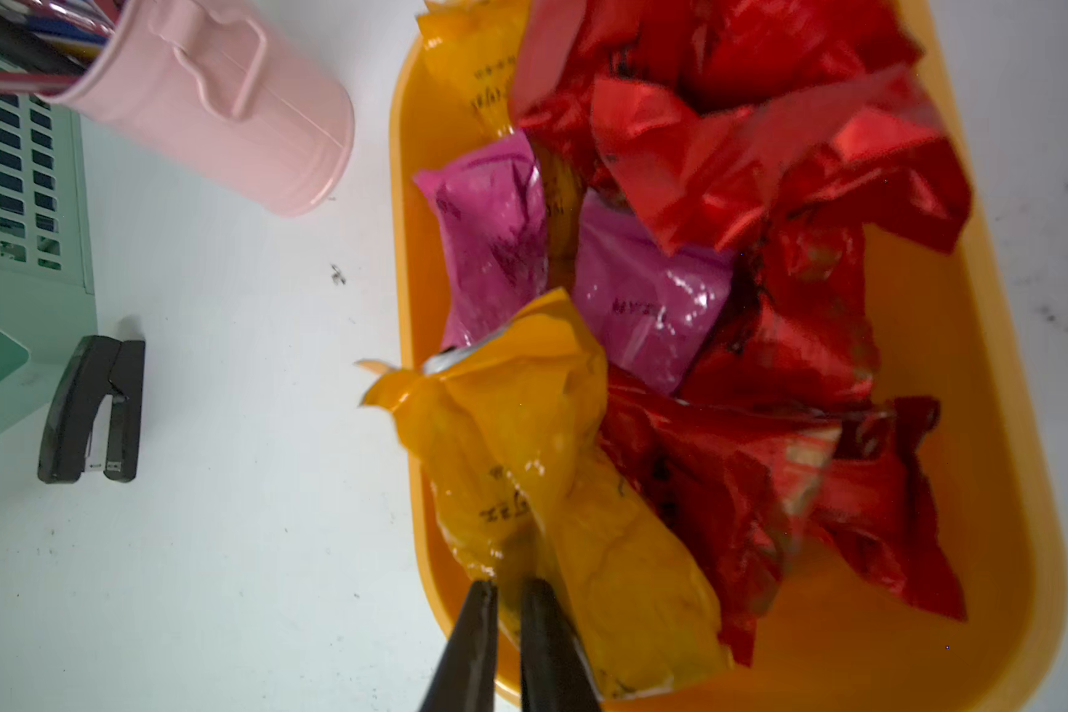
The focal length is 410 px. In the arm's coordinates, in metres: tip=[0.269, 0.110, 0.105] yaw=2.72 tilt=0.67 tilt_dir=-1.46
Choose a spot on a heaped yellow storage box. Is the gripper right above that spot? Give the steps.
Heaped yellow storage box: pixel (929, 683)
Going straight down, the gripper lands at: (500, 603)
Gap right in the picture ≈ 0.095 m
Gap up in the picture ≈ -0.020 m
Picture right, in the arm's axes = (cos(yaw), sin(yaw)) = (cos(2.72), sin(2.72)) = (-0.912, 0.409)
Picture up, in the arm's axes = (-sin(yaw), cos(yaw)) = (-0.409, -0.912)
Move = gap right × picture right + gap up × picture up = 0.095 × (-0.912, 0.409) + (-0.020) × (-0.409, -0.912) = (-0.078, 0.057) m
Target = tip + move = (0.269, 0.110) + (-0.078, 0.057) = (0.191, 0.167) m
Distance to move = √((-0.078)² + 0.057²) = 0.097 m
Lined up (within 0.02 m)? 0.097 ≥ 0.02, so no
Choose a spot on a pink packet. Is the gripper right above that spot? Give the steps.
Pink packet: pixel (486, 198)
Going straight down, the gripper lands at: (500, 603)
Gap right in the picture ≈ -0.016 m
Gap up in the picture ≈ 0.107 m
Picture right, in the arm's axes = (cos(yaw), sin(yaw)) = (cos(2.72), sin(2.72)) = (-0.912, 0.409)
Picture up, in the arm's axes = (-sin(yaw), cos(yaw)) = (-0.409, -0.912)
Move = gap right × picture right + gap up × picture up = -0.016 × (-0.912, 0.409) + 0.107 × (-0.409, -0.912) = (-0.029, -0.104) m
Target = tip + move = (0.269, 0.110) + (-0.029, -0.104) = (0.240, 0.006) m
Distance to move = √((-0.029)² + (-0.104)²) = 0.108 m
Lined up (within 0.02 m)? 0.108 ≥ 0.02, so no
